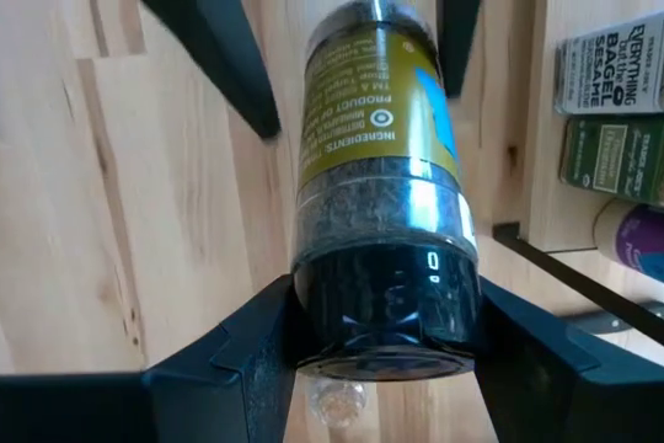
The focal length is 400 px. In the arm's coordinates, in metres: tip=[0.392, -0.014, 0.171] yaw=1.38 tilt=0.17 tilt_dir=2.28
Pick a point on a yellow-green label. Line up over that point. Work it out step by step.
Yellow-green label: pixel (367, 111)
Going straight down, the gripper lands at: (384, 290)
Gap right in the image: about -0.006 m
Gap up in the image: about 0.047 m
Image right, in the arm's axes = (cos(yaw), sin(yaw)) = (cos(1.38), sin(1.38)) = (0.190, 0.982)
Image up, in the arm's axes = (-sin(yaw), cos(yaw)) = (-0.982, 0.190)
Move = gap right * image right + gap up * image up = -0.006 * (0.190, 0.982) + 0.047 * (-0.982, 0.190) = (-0.047, 0.003) m
Target = tip + move = (0.392, -0.014) + (-0.047, 0.003) = (0.345, -0.011) m
Length of the move = sqrt((-0.047)^2 + 0.003^2) = 0.047 m
Lined up before moving (within 0.02 m)? 0.047 >= 0.02, so no
